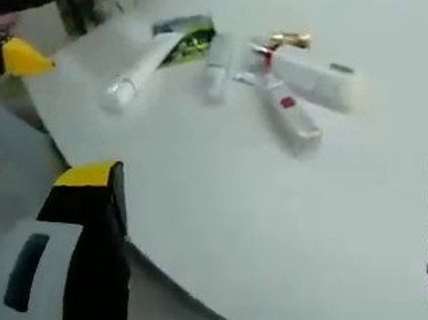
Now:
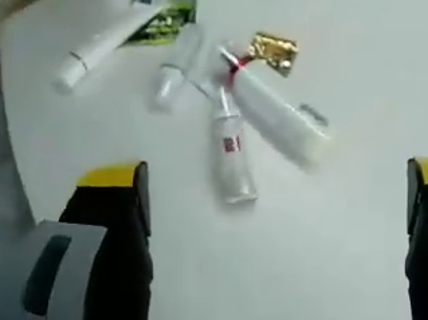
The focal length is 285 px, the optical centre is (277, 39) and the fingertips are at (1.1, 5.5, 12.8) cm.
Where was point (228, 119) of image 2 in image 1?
[277, 88]
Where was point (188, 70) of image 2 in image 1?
[228, 67]
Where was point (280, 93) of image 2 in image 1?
[310, 61]
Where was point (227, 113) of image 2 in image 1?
[274, 84]
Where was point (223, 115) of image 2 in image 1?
[272, 87]
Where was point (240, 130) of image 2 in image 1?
[290, 93]
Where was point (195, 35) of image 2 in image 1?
[226, 40]
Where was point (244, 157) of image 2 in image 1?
[301, 109]
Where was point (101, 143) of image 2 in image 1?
[168, 141]
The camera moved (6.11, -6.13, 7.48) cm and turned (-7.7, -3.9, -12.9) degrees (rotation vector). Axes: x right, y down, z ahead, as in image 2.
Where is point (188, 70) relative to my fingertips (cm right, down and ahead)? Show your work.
Same point in image 1: (228, 67)
Lens distortion: small
With the camera's turn undone = (228, 67) rotated by (7.7, 3.9, 12.9) degrees = (247, 19)
Disparity in x = 247 - 188 = 59 px
Pixels from centre = 247 - 277 = -30 px
Depth = (focal length × move right - pixels from centre × move ahead) / disparity = (285 × 6.11 - (-30) × 7.48) / 59 = (1741.35 - (-224.4)) / 59 = 1965.75 / 59 = 33.3 cm
Right of the camera ≈ -10.7 cm
Down from the camera ≈ 3.8 cm
From the fingertips = (right, down, depth) - fingertips = (-10.7, 3.8, 33.3) - (1.1, 5.5, 12.8) = (-11.8, -1.7, 20.5) cm
Is that point where the fingertips would close? no
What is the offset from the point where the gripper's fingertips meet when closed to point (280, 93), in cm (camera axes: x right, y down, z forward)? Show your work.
Same point in image 1: (310, 61)
Lens distortion: small
With the camera's turn undone = (310, 61) rotated by (7.7, 3.9, 12.9) degrees = (328, 32)
Disparity in y = 32 - 93 = -61 px
Pixels from centre = 32 - 39 = -7 px
Depth = (focal length × move down - pixels from centre × move ahead) / disparity = (285 × (-6.13) - (-7) × 7.48) / (-61) = (-1747.05 - (-52.36)) / (-61) = -1694.69 / (-61) = 27.8 cm
Right of the camera ≈ 0.4 cm
Down from the camera ≈ 5.4 cm
From the fingertips = (right, down, depth) - fingertips = (0.4, 5.4, 27.8) - (1.1, 5.5, 12.8) = (-0.7, -0.1, 15.0) cm
Is that point where the fingertips would close? no
